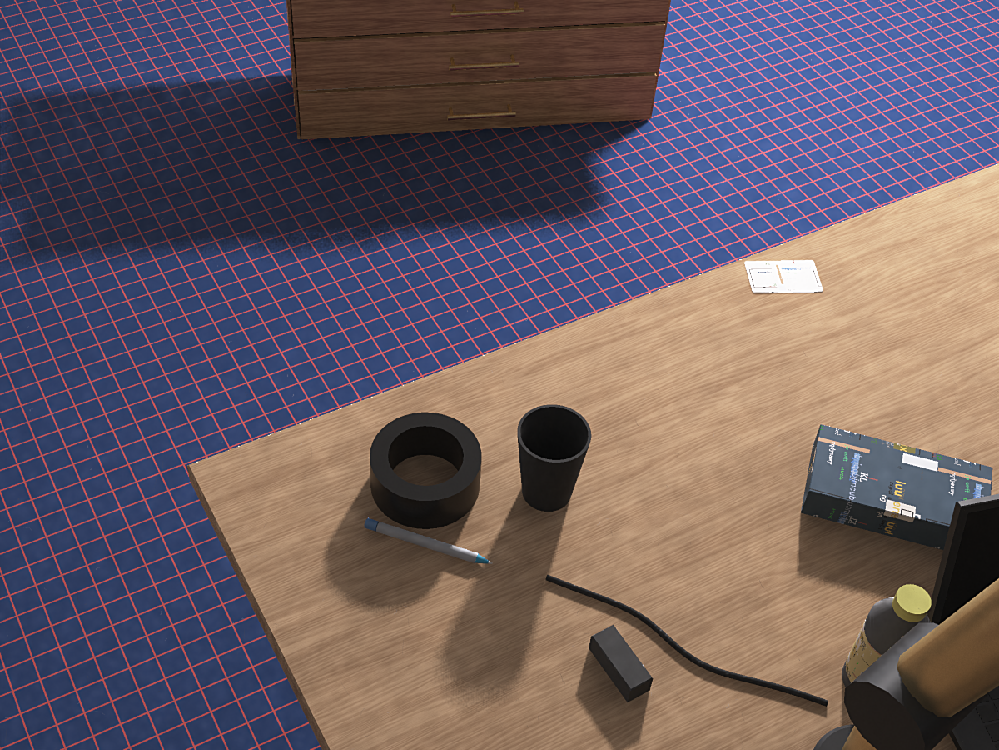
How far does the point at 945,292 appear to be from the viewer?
1631 millimetres

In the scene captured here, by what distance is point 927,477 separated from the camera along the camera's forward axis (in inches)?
54.87

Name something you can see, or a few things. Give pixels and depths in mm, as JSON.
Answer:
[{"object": "card", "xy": [783, 277], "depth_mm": 1633}]

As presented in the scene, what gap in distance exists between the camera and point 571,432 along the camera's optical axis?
4.489 ft

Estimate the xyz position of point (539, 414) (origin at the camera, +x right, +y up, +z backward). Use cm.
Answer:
(3.9, -3.9, -135.8)

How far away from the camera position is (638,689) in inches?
48.91

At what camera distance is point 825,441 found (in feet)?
4.652

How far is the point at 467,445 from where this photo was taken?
1.379 meters

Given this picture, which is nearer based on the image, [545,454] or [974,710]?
[974,710]

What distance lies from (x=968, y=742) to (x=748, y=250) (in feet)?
5.490

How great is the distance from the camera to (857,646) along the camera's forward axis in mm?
1237

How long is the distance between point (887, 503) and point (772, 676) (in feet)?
0.733

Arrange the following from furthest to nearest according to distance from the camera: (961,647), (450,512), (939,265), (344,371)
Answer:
(344,371), (939,265), (450,512), (961,647)

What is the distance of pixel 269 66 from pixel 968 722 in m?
2.343

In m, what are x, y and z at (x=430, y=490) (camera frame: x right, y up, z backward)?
(-0.068, -0.113, -1.339)

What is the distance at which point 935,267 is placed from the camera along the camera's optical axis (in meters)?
1.659

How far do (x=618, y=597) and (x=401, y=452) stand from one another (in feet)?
0.884

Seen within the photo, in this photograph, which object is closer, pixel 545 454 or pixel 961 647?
pixel 961 647
